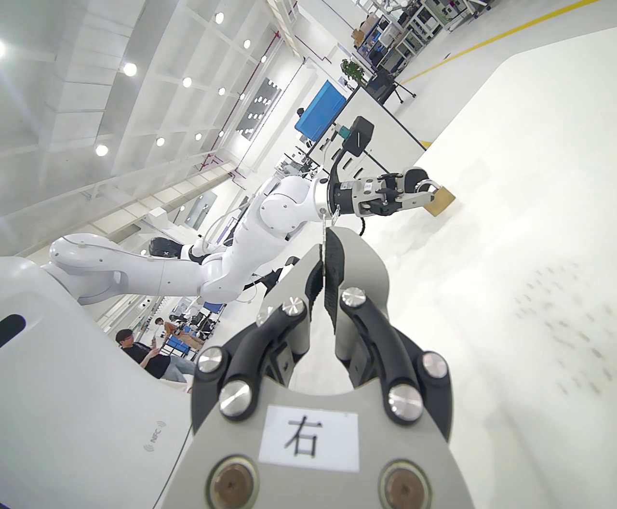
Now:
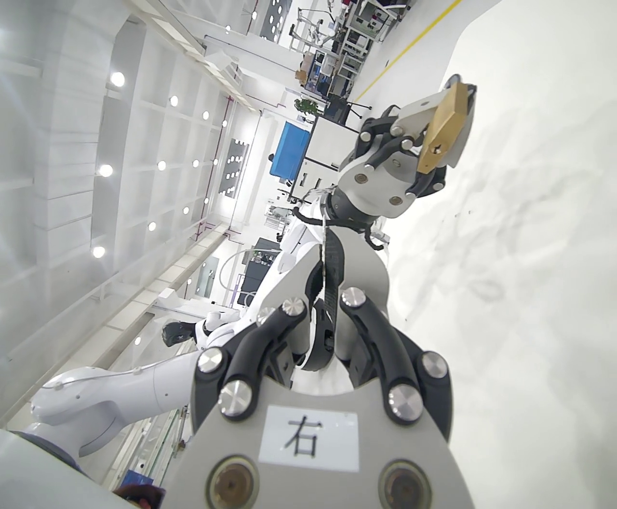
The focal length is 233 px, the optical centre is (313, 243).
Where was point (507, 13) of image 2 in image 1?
[544, 59]
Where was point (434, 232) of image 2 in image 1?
[414, 219]
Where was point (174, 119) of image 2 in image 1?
[214, 38]
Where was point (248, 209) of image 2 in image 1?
[261, 157]
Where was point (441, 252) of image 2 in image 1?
[412, 235]
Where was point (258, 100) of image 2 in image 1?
[306, 46]
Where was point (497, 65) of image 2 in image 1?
[516, 100]
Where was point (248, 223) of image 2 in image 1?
[256, 170]
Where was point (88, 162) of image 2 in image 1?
[115, 55]
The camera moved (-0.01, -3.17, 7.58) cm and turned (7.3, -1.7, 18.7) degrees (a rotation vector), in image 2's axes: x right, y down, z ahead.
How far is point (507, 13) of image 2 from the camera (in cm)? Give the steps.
Same point in image 1: (544, 59)
Lens distortion: too large to triangulate
Depth: about 29.4 cm
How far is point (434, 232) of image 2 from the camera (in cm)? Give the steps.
Same point in image 1: (414, 219)
Lens distortion: small
With the camera's turn undone = (414, 219) rotated by (-7.3, 1.7, -18.7) degrees = (412, 216)
Disparity in x = 412 - 434 = -22 px
Pixels from centre = 412 - 313 = 99 px
Depth = (focal length * move right - pixels from centre * move ahead) / disparity = (233 * (-0.01) - 99 * 7.58) / (-22) = (-2.33 - 750.42) / (-22) = -752.75 / (-22) = 34.2 cm
